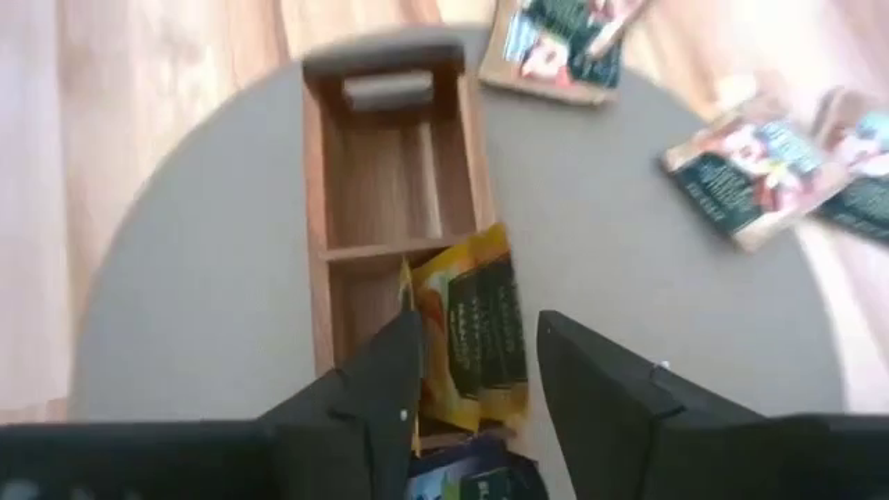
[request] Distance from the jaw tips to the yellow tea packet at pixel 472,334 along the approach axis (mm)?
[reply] 41
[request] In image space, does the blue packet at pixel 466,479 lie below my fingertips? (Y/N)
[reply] Y
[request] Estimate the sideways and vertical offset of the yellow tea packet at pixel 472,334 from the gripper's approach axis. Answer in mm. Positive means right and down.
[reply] (1, 26)
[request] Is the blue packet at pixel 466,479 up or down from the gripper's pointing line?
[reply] down
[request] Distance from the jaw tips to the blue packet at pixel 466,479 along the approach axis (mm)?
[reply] 23
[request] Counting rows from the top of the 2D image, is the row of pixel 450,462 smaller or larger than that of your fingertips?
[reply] larger
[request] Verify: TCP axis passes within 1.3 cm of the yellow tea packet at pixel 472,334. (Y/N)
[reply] N
